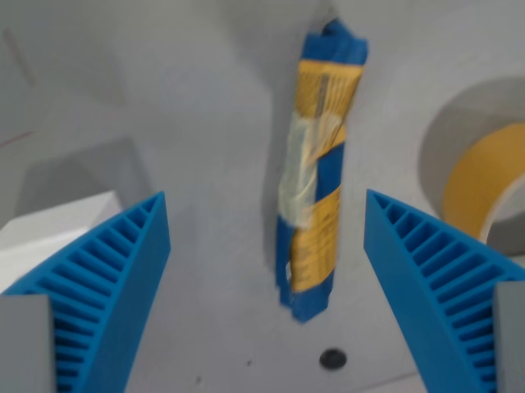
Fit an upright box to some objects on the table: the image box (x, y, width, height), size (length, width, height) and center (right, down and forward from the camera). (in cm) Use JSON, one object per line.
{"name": "blue and yellow packet", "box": [276, 20, 92, 303], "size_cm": [15.4, 3.3, 3.8], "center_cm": [2.7, -0.9, 26.2]}

